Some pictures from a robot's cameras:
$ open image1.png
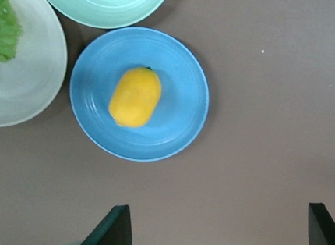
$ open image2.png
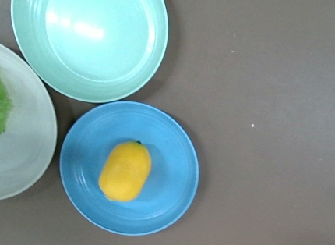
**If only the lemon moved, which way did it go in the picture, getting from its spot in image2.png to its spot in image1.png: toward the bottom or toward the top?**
toward the top

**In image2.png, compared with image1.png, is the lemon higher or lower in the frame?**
lower

